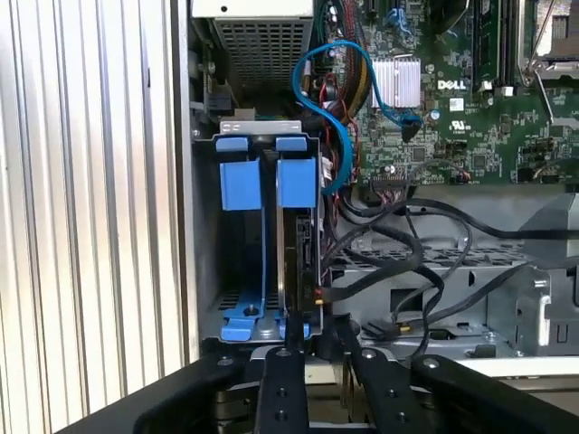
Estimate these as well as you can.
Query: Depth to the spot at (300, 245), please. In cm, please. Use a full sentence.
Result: The camera's distance to the spot at (300, 245) comes out to 20.4 centimetres.
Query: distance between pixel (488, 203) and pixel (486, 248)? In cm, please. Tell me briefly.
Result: The Euclidean distance from pixel (488, 203) to pixel (486, 248) measures 4.7 centimetres.
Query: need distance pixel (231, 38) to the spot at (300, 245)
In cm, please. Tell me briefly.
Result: From pixel (231, 38) to the spot at (300, 245) it is 12.5 centimetres.
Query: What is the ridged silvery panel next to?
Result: The open computer case
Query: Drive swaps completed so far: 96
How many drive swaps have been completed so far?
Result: So far, 96 drive swaps have been completed.
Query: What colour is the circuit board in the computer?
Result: The circuit board is green.
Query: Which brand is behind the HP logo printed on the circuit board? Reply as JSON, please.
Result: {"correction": "The logo printed on the circuit board is not HP", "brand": "DELL"}
